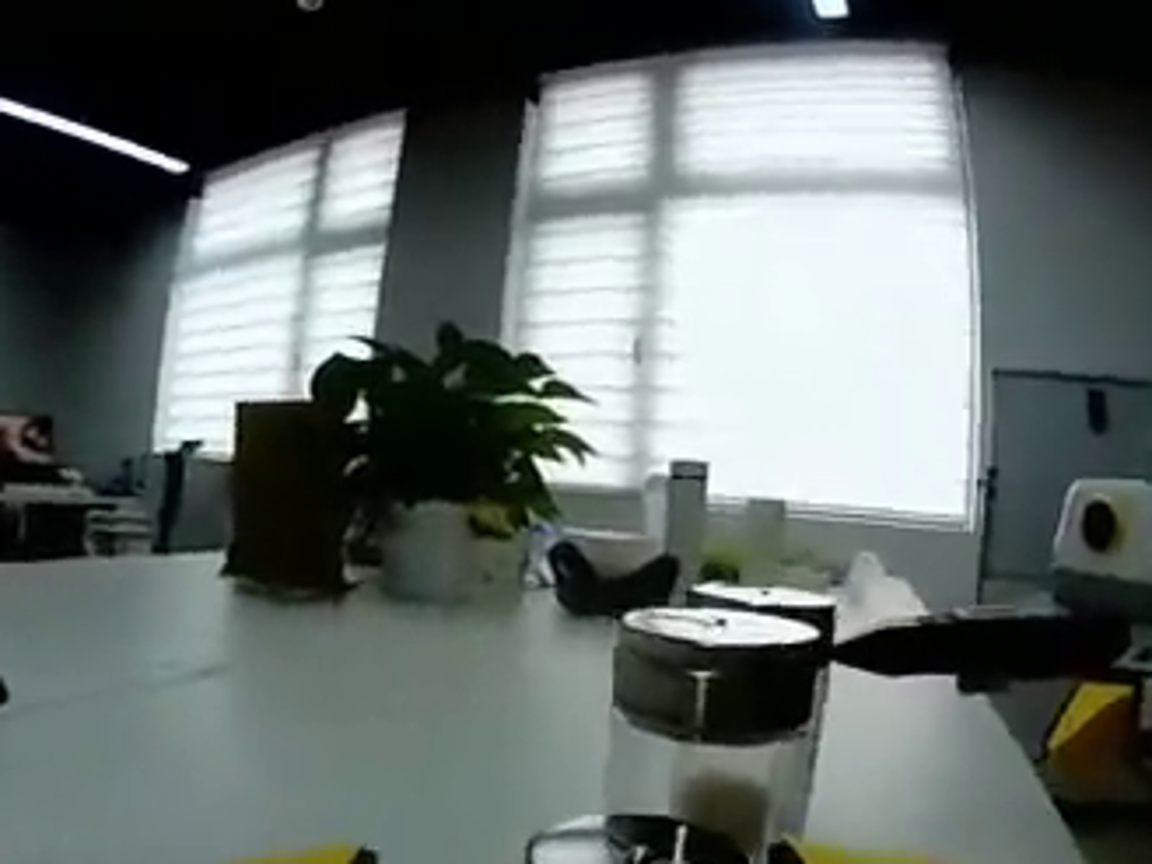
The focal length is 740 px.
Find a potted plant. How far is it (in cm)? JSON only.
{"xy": [453, 428], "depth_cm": 92.4}
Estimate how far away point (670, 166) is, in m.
2.489
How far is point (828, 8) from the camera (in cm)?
187.3
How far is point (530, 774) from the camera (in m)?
0.381
